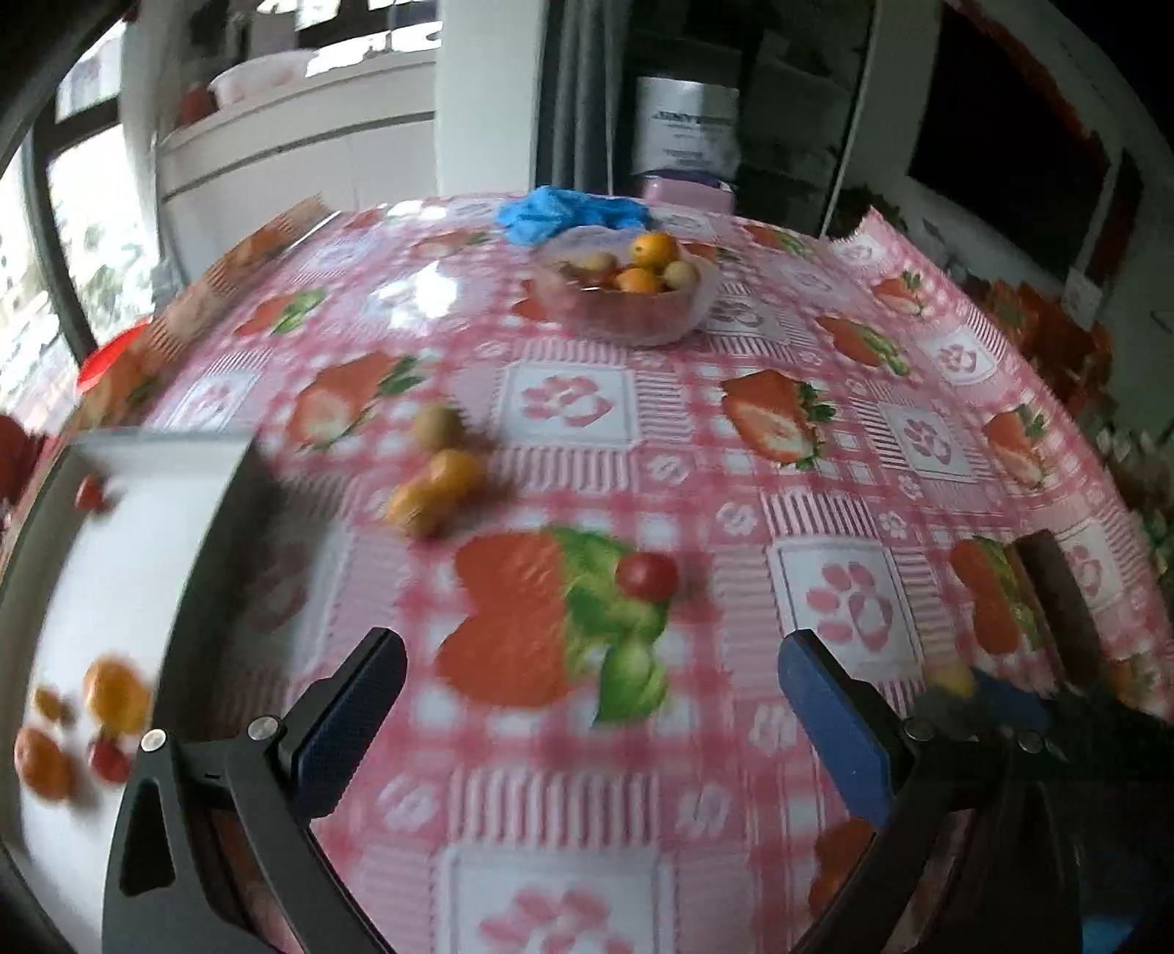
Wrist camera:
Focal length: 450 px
> Assuming the small red fruit @ x=650, y=577 and the orange @ x=654, y=249 were identical in real size, which would cover more pixels, the small red fruit @ x=650, y=577 or the orange @ x=654, y=249?
the small red fruit
> To touch the small red fruit @ x=650, y=577, would the camera have to travel farther than the orange @ x=654, y=249 is from it?
no
